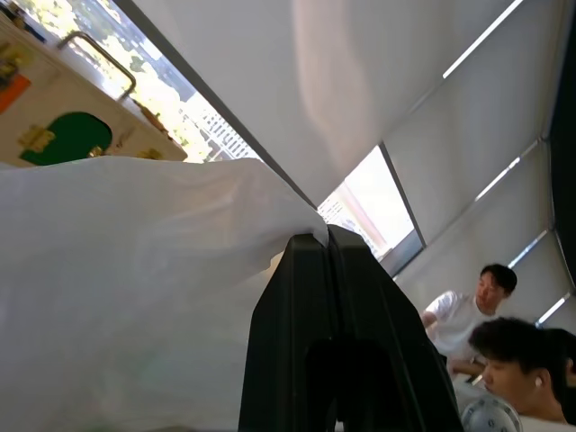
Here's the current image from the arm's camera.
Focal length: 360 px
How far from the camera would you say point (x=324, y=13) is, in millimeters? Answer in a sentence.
The estimated depth of point (x=324, y=13) from the camera is 1022mm.
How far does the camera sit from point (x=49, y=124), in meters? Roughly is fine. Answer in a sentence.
The distance from the camera to point (x=49, y=124) is 0.37m.
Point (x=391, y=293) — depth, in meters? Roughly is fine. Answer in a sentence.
The z-distance from the camera to point (x=391, y=293) is 0.07m.
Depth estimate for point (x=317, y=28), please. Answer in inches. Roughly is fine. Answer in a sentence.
Point (x=317, y=28) lies at roughly 41in from the camera.
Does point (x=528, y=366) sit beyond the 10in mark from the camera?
yes
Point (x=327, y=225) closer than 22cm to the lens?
yes
